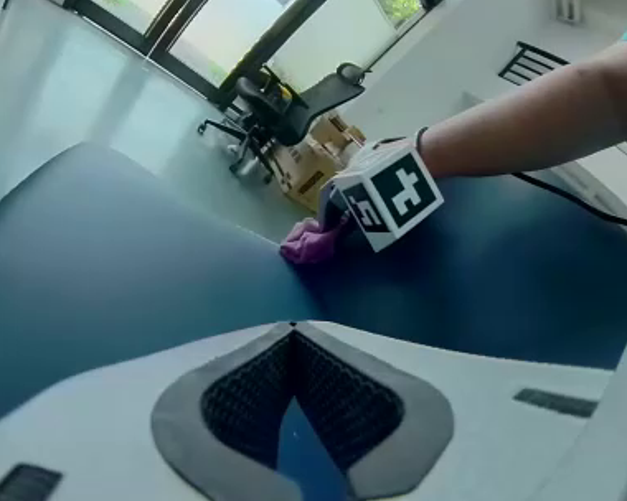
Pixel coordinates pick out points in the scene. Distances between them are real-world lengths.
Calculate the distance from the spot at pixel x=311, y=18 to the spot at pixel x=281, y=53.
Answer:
Roughly 0.46 m in a straight line.
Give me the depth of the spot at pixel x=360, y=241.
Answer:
Looks like 0.38 m.
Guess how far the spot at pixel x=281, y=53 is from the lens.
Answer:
1.92 m or so.
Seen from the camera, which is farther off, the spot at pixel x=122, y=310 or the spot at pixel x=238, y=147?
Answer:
The spot at pixel x=238, y=147 is deeper.
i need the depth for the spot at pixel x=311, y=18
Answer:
1.74 m or so.
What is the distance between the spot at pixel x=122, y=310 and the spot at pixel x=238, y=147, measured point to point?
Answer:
About 1.87 m, straight-line.
